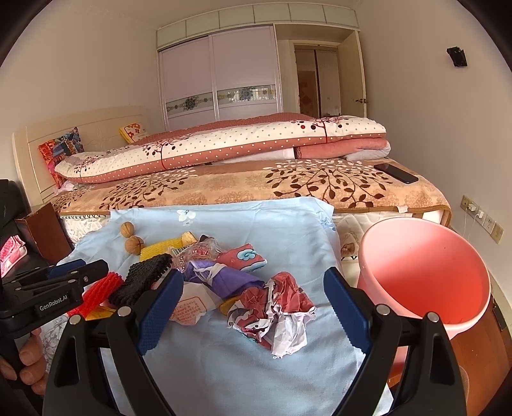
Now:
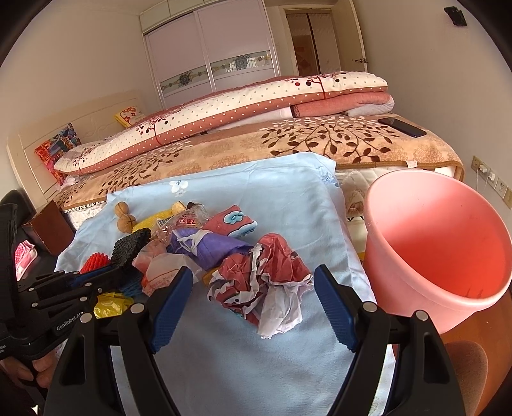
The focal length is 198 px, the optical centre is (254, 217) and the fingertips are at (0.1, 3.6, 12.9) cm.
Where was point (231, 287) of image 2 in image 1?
[251, 315]
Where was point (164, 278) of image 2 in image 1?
[185, 304]
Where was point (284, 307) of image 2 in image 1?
[291, 332]
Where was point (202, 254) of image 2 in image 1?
[217, 285]
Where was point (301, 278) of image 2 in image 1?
[307, 309]
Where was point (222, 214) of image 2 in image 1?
[235, 251]
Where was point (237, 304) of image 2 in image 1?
[255, 329]
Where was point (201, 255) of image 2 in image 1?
[216, 285]
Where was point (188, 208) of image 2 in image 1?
[202, 241]
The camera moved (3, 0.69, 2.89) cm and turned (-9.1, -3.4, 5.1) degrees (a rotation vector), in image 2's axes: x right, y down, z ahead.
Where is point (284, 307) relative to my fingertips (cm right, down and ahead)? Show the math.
In image 1: (291, 332)
Lens distortion: too large to triangulate
Depth by eye: about 13.5 cm
Right of the camera: about 2.2 cm
Down from the camera: about 6.7 cm
From the fingertips = (right, down, depth) - fingertips = (2.2, 6.7, 13.5) - (0.1, 3.6, 12.9) = (2.1, 3.1, 0.6) cm
Would the fingertips close on that exact spot? no
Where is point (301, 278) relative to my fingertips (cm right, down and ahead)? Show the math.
In image 1: (307, 309)
Lens distortion: too large to triangulate
Depth by eye: about 14.9 cm
Right of the camera: about 3.8 cm
Down from the camera: about 4.9 cm
From the fingertips = (right, down, depth) - fingertips = (3.8, 4.9, 14.9) - (0.1, 3.6, 12.9) = (3.7, 1.3, 2.0) cm
Would the fingertips close on that exact spot? no
